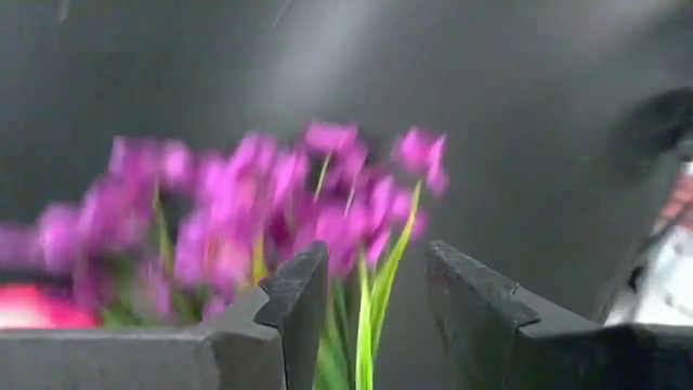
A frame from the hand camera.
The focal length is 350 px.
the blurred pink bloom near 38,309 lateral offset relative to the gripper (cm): 16.0 left
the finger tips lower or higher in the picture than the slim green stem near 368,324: higher
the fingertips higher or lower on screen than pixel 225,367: higher
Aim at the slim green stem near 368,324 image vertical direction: down
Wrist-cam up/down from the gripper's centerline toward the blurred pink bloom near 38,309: down
